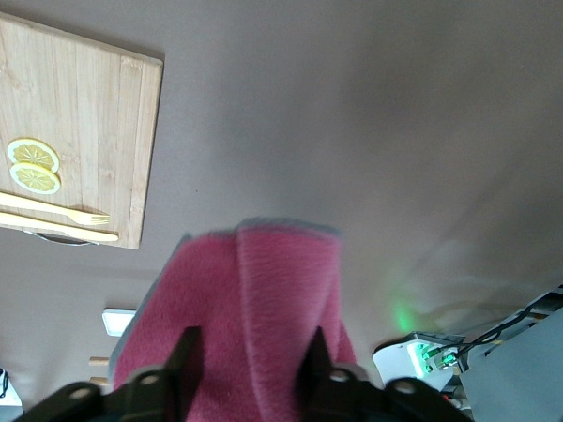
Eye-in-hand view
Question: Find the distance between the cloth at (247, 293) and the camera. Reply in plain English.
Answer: The cloth at (247, 293) sits about 15.2 cm away.

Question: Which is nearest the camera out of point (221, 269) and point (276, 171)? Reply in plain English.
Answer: Point (221, 269).

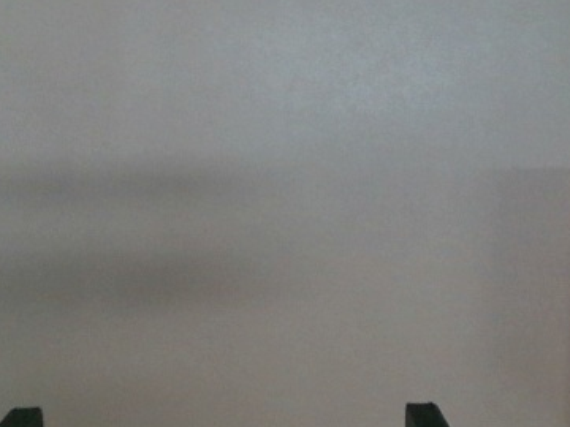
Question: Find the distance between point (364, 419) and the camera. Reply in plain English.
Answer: Point (364, 419) sits about 60.3 cm away.

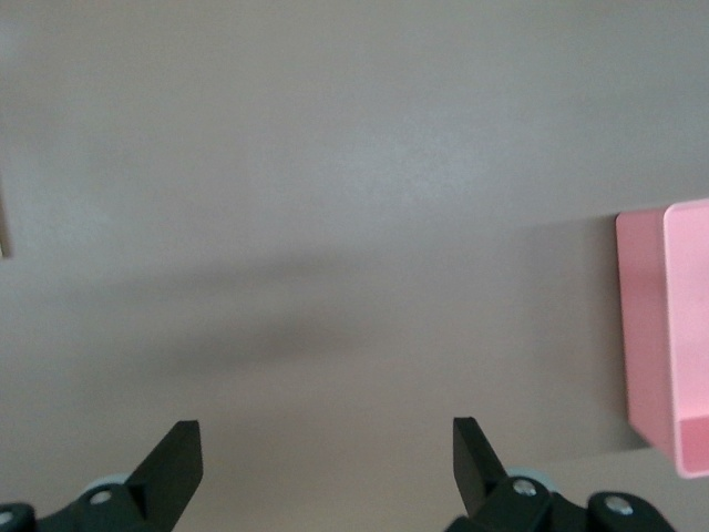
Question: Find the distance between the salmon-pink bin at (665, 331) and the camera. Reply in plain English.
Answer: The salmon-pink bin at (665, 331) sits about 48.3 cm away.

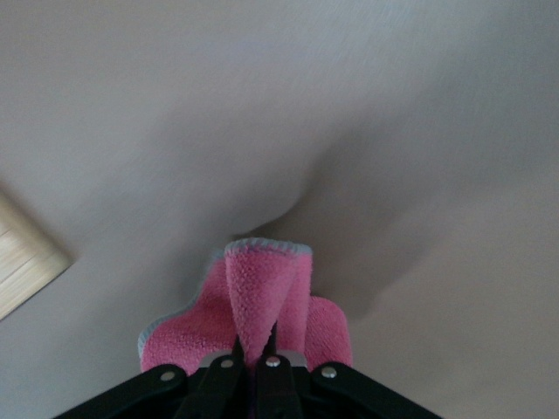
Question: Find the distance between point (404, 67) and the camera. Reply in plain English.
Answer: Point (404, 67) sits about 18.3 cm away.

